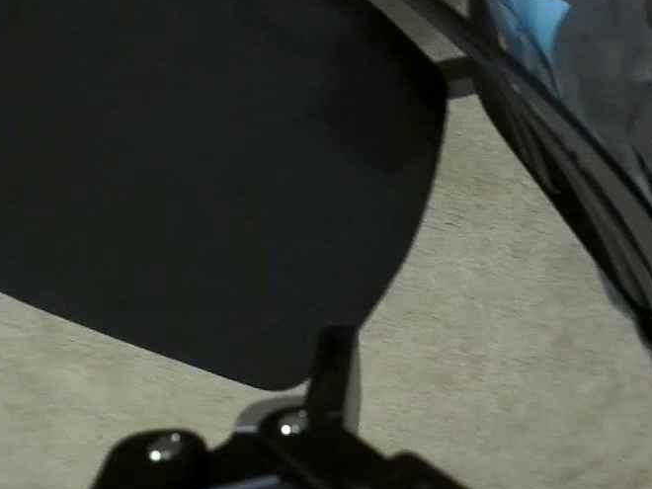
Q: What is the distance between the camera and point [626, 389]?
A: 1407 mm
Q: At what distance from the camera does point [58, 238] appear?
A: 709 mm
Q: Estimate the camera's range to point [589, 282].
A: 1270 mm
Q: Need depth of point [441, 478] from the camera.
A: 92 mm
Q: From this vantage point, how far off is point [513, 195]?
A: 1190 mm
